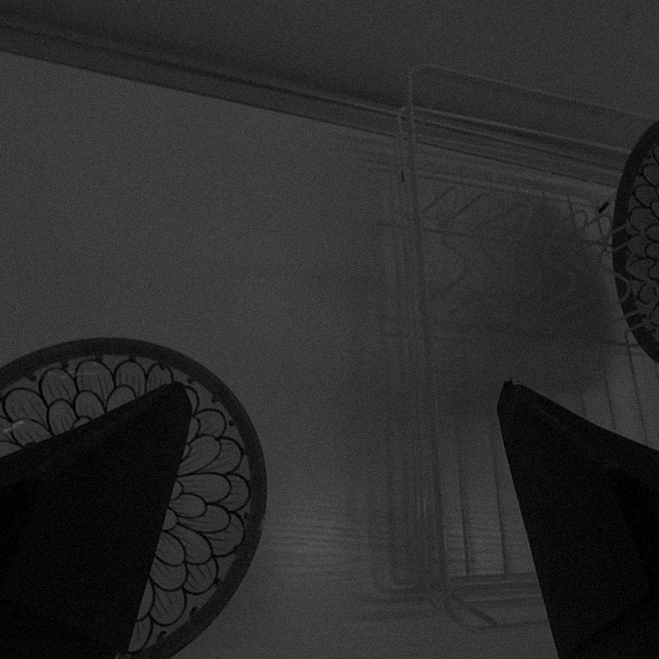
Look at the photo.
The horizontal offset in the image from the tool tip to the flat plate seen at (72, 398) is 18.9 centimeters left.
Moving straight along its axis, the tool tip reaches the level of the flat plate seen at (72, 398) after 11.5 centimeters.
